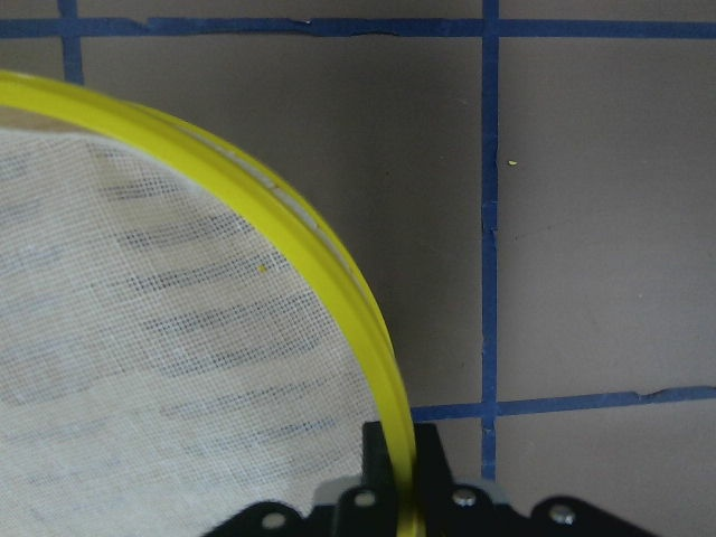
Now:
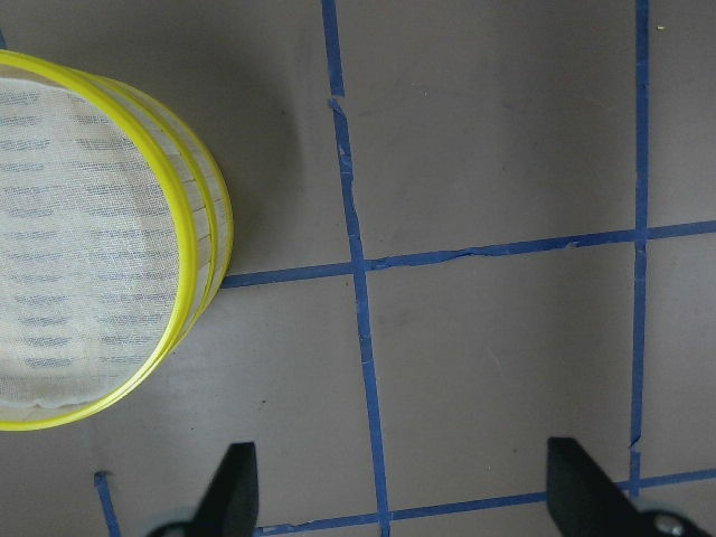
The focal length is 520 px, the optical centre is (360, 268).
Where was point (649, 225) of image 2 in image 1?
[497, 399]
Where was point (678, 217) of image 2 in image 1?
[534, 391]
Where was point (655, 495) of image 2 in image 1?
out of view
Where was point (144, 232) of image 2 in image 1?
out of view
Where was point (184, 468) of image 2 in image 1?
out of view
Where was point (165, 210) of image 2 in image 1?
out of view
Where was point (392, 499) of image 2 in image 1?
out of view
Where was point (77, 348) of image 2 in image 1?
out of view
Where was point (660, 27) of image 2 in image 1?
[511, 163]
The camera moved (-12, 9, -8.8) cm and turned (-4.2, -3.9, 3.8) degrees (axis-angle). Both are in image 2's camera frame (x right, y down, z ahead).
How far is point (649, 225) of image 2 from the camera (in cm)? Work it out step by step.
Same point in image 1: (497, 399)
Lens distortion: small
With the camera's turn undone = (497, 399) rotated by (4.2, 3.9, -3.8) degrees = (540, 351)
Parallax in y = 351 - 225 = 126 px
Pixels from centre = 351 - 268 = 83 px
Depth = (focal length × move down - pixels from centre × move ahead) / parallax = (520 × 9 - 83 × (-8.8)) / 126 = (4680 - (-730.4)) / 126 = 5410.4 / 126 = 42.9 cm
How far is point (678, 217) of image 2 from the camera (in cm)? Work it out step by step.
Same point in image 1: (534, 391)
Lens distortion: small
With the camera's turn undone = (534, 391) rotated by (4.2, 3.9, -3.8) degrees = (578, 341)
Parallax in y = 341 - 217 = 124 px
Pixels from centre = 341 - 268 = 73 px
Depth = (focal length × move down - pixels from centre × move ahead) / parallax = (520 × 9 - 73 × (-8.8)) / 124 = (4680 - (-642.4)) / 124 = 5322.4 / 124 = 42.9 cm
